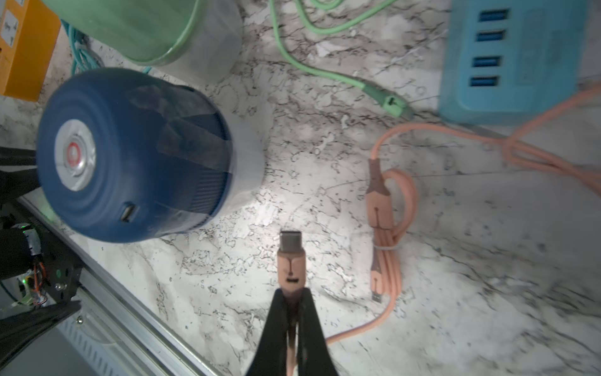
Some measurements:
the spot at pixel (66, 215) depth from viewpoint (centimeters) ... 9.6
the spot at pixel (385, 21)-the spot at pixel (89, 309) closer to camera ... spot at pixel (385, 21)
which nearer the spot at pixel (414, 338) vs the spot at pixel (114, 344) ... spot at pixel (414, 338)
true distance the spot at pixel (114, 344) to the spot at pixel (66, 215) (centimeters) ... 26.8
